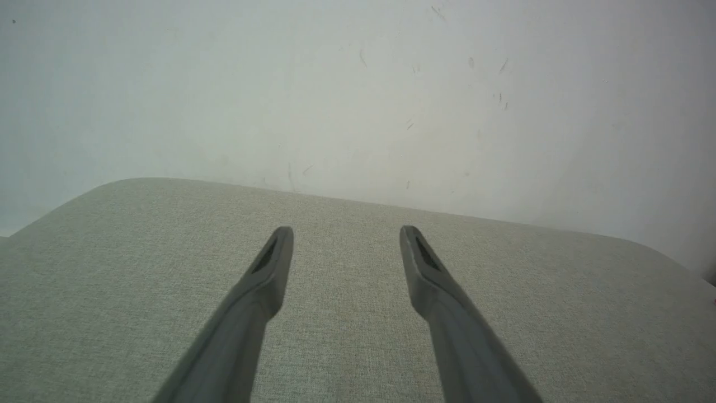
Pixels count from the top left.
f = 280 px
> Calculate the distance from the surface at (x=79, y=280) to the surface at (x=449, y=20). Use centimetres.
61.0
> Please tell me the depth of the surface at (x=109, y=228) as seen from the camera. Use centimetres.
31.5
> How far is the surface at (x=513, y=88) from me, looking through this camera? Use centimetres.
52.2
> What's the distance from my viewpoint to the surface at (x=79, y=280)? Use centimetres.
24.3
